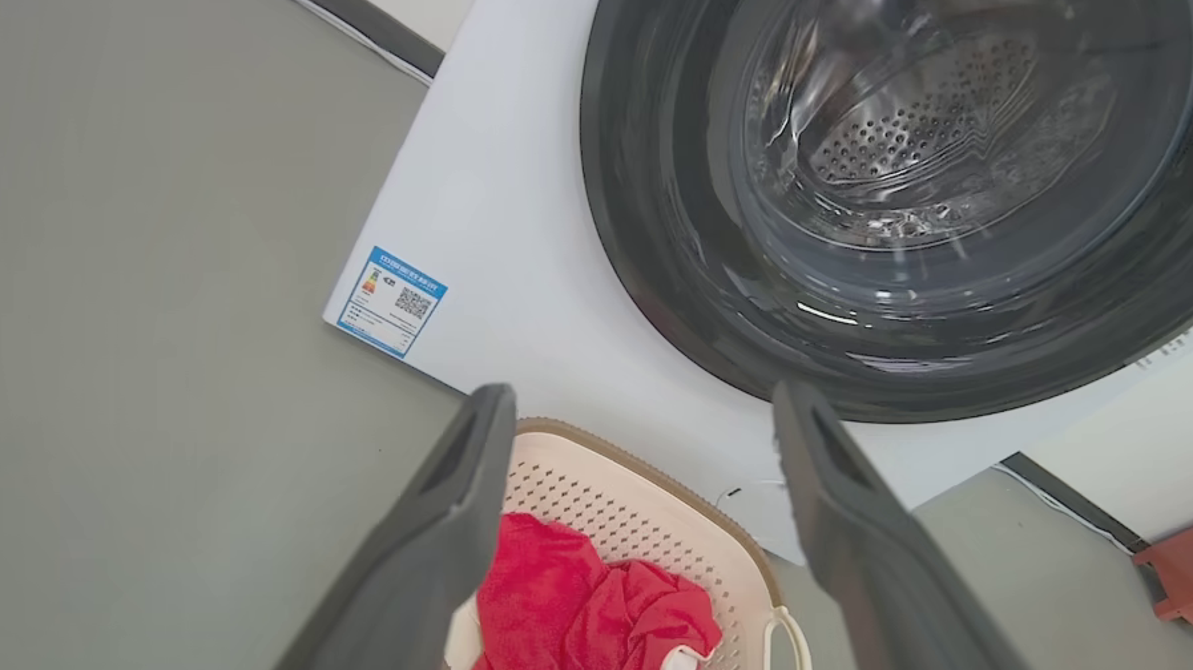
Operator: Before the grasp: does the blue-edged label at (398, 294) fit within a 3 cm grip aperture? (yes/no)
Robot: no
